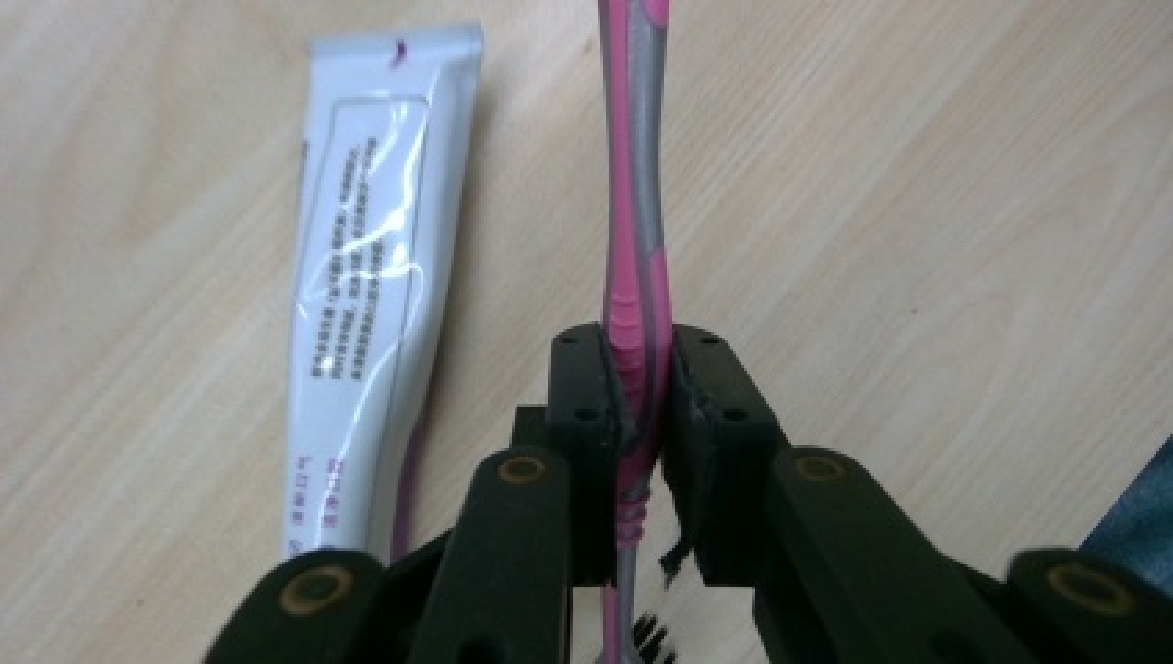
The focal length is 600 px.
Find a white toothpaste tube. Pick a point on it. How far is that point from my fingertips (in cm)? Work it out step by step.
Where the fingertips would meet: pixel (637, 372), depth ~ 11.4 cm
White toothpaste tube: pixel (394, 81), depth ~ 13.1 cm
Ahead = object depth - fingertip depth = 13.1 - 11.4 = 1.7 cm
Right of the fingertips ~ -5.2 cm
Down from the fingertips ~ -6.2 cm
Straight-line distance = sqrt(ahead**2 + right**2 + down**2) = sqrt(1.7**2 + (-5.2)**2 + (-6.2)**2) = 8.3 cm
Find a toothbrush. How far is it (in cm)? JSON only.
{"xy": [632, 73], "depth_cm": 7.2}
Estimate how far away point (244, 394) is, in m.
0.146
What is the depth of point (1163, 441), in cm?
16.4
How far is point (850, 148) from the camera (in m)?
0.154
